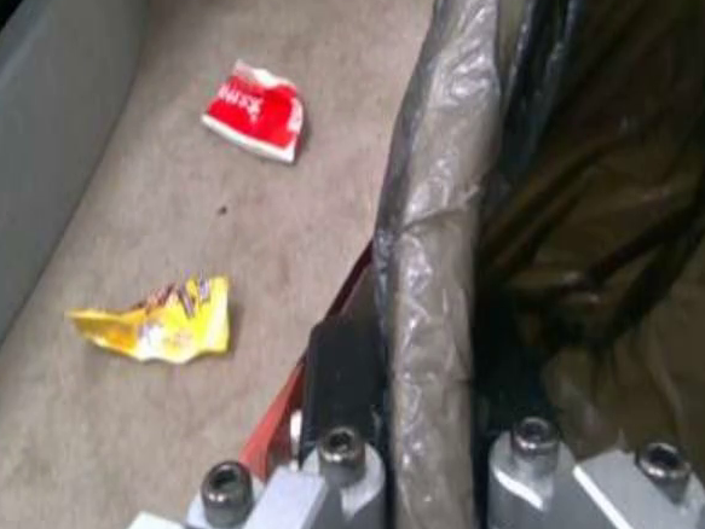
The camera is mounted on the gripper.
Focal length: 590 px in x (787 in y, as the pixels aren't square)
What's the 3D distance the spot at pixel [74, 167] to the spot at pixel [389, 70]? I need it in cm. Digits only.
49.9
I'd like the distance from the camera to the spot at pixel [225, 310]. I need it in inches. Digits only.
29.2
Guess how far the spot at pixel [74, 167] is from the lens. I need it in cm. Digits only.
89.2
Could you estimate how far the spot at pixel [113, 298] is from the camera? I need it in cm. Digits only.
81.4
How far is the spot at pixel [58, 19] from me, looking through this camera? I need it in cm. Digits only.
85.1
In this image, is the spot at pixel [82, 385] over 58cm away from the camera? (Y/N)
Y.
